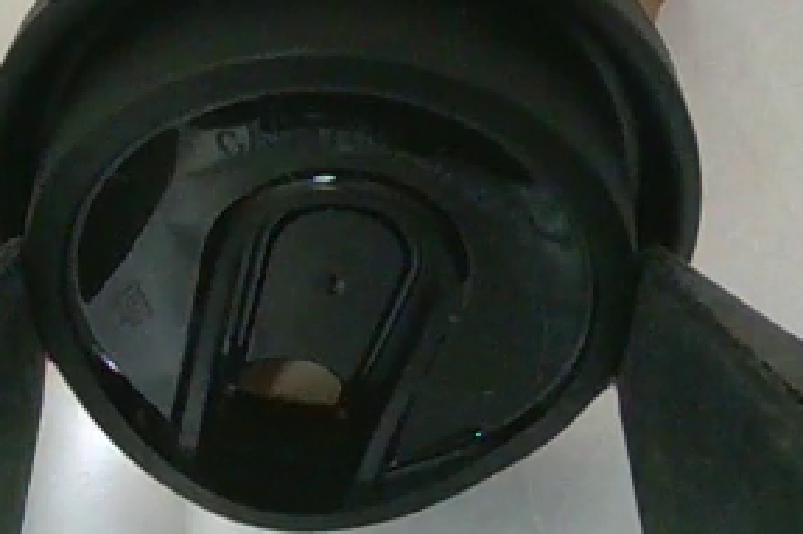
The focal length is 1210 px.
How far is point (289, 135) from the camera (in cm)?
12.5
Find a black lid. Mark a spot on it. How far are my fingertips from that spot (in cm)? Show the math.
Where the fingertips would meet: pixel (329, 269), depth ≈ 14.9 cm
Black lid: pixel (337, 146), depth ≈ 12.5 cm
Forward = object depth − fingertip depth = 12.5 − 14.9 = -2.4 cm
Right of the fingertips ≈ 0.1 cm
Down from the fingertips ≈ -1.6 cm
Distance = √(forward² + right² + down²) = √((-2.4)² + 0.1² + (-1.6)²) = 2.9 cm
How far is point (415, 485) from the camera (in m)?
0.149
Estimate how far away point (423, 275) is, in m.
0.133
